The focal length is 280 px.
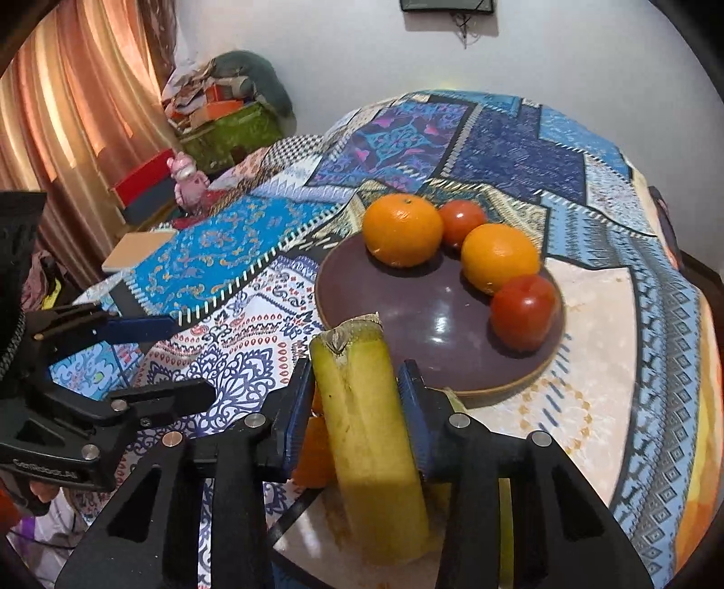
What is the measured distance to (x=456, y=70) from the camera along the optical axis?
2.821 ft

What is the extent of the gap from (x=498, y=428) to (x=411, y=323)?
3.72 inches

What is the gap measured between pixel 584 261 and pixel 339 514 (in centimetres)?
28.5

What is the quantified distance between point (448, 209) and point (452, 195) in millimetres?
100

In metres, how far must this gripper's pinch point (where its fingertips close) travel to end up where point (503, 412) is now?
0.091

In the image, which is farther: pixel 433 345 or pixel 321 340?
pixel 433 345

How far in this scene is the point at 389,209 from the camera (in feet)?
0.703

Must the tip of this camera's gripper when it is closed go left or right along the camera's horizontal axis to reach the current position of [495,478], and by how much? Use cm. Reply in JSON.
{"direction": "right", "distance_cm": 3.4}

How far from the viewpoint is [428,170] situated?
0.347 metres

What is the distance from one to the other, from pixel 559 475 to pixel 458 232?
0.661 ft

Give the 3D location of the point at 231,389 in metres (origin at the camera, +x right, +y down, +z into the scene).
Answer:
(-0.079, 0.057, 0.163)

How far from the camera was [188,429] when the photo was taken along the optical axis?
143 millimetres

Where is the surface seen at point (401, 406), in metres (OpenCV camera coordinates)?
(0.018, 0.040, 0.101)

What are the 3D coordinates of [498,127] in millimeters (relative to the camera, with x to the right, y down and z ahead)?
(246, -294, 363)

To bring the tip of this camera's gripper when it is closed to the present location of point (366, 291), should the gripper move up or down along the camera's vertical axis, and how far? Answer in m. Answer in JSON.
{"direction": "up", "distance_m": 0.044}

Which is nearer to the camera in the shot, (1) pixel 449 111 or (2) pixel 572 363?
(2) pixel 572 363

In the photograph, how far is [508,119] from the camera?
1.221 ft

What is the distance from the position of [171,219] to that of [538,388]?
1050mm

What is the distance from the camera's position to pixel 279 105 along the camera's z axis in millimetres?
1239

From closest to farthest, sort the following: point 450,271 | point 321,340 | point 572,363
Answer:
1. point 321,340
2. point 572,363
3. point 450,271

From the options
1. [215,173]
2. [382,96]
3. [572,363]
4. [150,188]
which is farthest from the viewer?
[215,173]

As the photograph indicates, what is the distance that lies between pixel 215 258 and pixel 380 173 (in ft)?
0.787

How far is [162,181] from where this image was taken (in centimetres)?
77.6

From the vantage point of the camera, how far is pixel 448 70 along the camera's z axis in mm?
875

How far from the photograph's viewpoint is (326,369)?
0.357 ft

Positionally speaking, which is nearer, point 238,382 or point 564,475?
point 564,475

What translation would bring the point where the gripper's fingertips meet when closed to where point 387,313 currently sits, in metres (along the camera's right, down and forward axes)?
(0.023, -0.027, 0.075)
